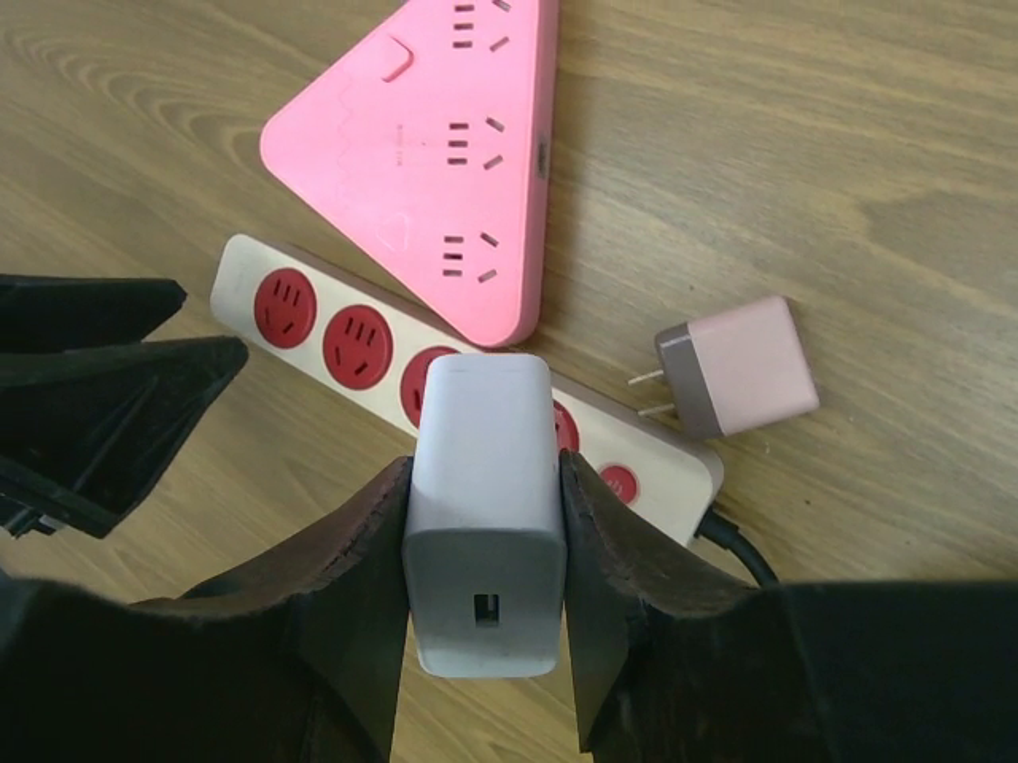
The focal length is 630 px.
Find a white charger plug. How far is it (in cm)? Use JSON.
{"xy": [481, 509], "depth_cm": 11.7}
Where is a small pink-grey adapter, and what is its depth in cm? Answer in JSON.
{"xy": [735, 371], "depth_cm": 20.6}
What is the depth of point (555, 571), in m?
0.119
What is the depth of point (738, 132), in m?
0.222
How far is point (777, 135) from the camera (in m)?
0.217
